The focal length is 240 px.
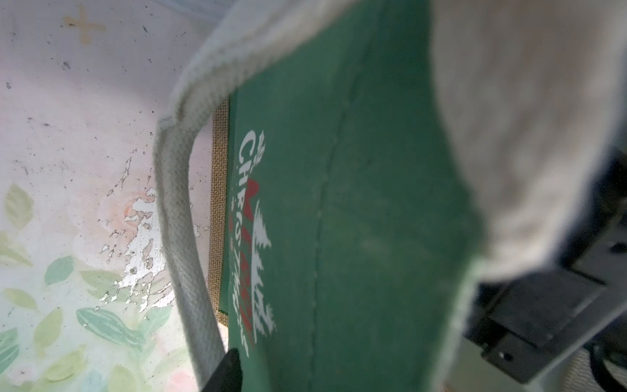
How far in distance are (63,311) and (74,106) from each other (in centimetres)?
16.0

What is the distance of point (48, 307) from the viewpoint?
18.1 cm

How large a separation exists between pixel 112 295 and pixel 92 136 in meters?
0.130

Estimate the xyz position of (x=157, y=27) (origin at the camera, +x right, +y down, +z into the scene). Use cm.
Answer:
(-12.3, -12.4, 18.8)

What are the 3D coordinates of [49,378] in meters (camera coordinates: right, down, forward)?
(-0.234, 0.151, 0.188)

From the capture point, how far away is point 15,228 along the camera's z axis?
0.164 meters

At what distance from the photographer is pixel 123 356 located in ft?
0.704

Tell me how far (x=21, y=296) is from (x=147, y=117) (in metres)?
0.167

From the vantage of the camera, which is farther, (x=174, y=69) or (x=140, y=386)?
(x=140, y=386)

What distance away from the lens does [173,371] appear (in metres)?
0.241

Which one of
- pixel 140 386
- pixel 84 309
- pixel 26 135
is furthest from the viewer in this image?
pixel 140 386

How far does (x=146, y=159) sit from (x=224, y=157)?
0.064 metres

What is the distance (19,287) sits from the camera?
0.557 ft

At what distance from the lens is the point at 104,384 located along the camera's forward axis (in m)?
0.211

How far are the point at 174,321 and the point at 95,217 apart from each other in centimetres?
12.0

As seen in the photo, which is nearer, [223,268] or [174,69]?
[174,69]

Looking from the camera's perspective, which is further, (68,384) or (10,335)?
(68,384)

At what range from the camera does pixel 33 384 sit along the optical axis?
0.601 ft

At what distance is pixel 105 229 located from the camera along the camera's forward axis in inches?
7.56

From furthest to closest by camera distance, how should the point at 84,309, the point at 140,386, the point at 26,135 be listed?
1. the point at 140,386
2. the point at 84,309
3. the point at 26,135

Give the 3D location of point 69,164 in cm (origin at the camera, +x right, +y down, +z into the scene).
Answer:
(-18.9, -2.3, 17.4)

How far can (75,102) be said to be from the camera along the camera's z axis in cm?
17.0

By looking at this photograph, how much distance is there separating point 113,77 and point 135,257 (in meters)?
0.141
